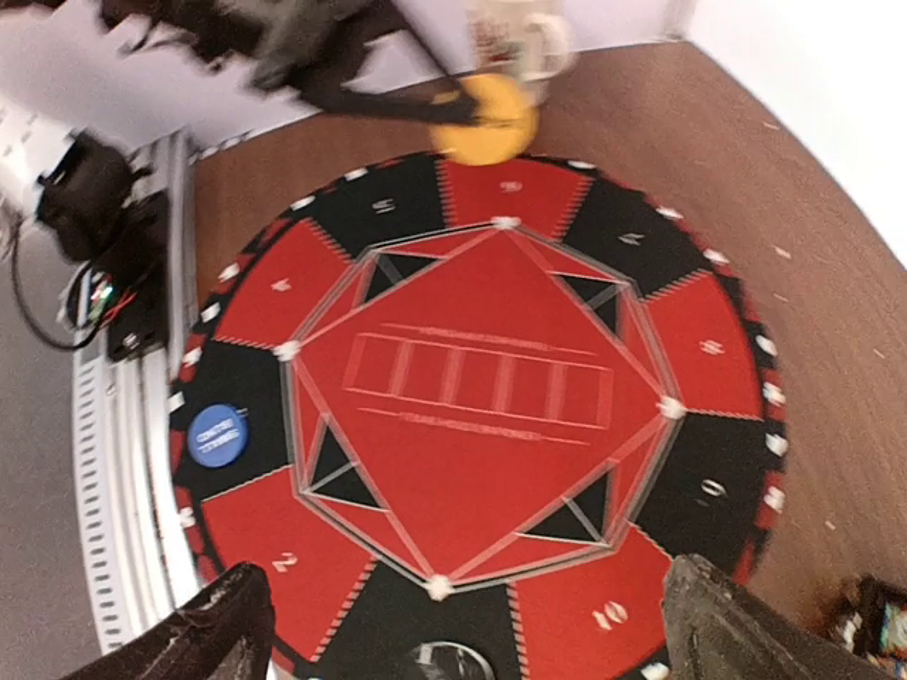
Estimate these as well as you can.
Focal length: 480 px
<question>The mug sits on which side of the fingers, left or right?</question>
<answer>right</answer>
<question>Tell me whether the yellow disc is above or below the gripper axis in the wrist view, and how far. In centimetres, please. Number only. Use signs: + is down.</question>
<answer>-10.0</answer>
<question>What is the remaining forward travel for the fingers to reach the mug, in centimetres? Number only.</question>
<answer>40.0</answer>
<question>In the tool frame, what's the up-or-down component of the offset to the mug from the tool axis, in centimetres? Number only. Use signs: + is down.</question>
<answer>-18.9</answer>
<question>The yellow disc, left of the hand or right of it?</question>
<answer>right</answer>
